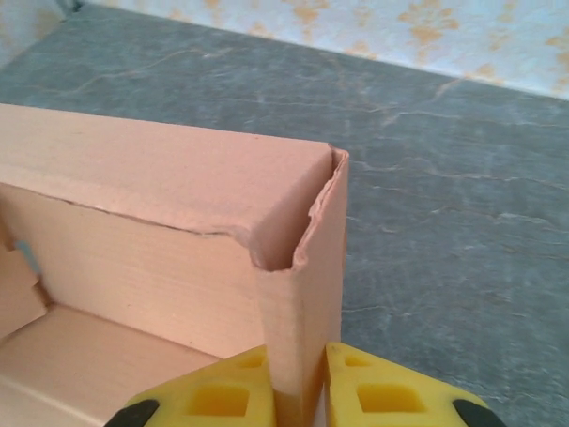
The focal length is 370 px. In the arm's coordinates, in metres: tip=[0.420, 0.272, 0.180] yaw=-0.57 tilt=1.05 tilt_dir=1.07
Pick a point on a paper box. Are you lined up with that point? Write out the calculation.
Paper box: at (141, 244)
Going straight down, the gripper lands at: (305, 360)
Offset right in the image ≈ -0.063 m
Offset up in the image ≈ 0.046 m
Image right, in the arm's axes = (cos(yaw), sin(yaw)) = (cos(-0.57), sin(-0.57)) = (0.842, -0.540)
Image up, in the arm's axes = (-sin(yaw), cos(yaw)) = (0.540, 0.842)
Move = offset right × image right + offset up × image up = -0.063 × (0.842, -0.540) + 0.046 × (0.540, 0.842) = (-0.028, 0.073) m
New position = tip + move = (0.420, 0.272) + (-0.028, 0.073) = (0.392, 0.345) m
Distance to move = √((-0.028)² + 0.073²) = 0.078 m
Lined up (within 0.02 m)? 0.078 ≥ 0.02, so no
